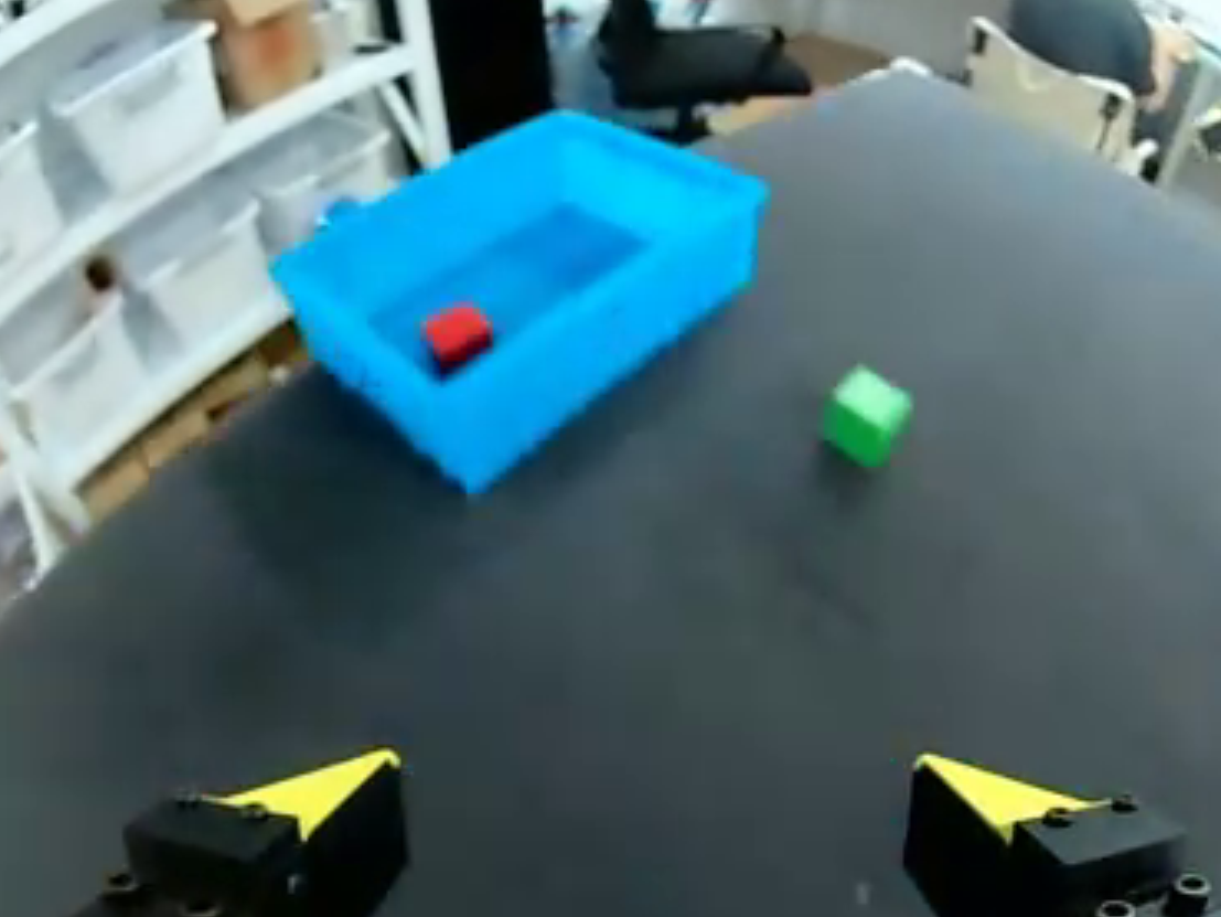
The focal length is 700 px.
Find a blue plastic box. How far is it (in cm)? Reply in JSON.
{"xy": [593, 236], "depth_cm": 43.8}
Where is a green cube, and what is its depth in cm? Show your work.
Location: (865, 412)
Opposite edges: (845, 451), (886, 383)
Size in pixels = sqrt((886 - 845)^2 + (451 - 383)^2) = 79 px
Real size: about 3.9 cm
Distance = focal length * real size / size in pixels = 700 * 3.9 / 79 = 34.6 cm
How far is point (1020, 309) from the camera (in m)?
0.418
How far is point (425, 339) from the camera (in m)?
0.377
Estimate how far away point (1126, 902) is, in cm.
5.8
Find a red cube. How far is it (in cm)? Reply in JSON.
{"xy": [461, 336], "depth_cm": 34.1}
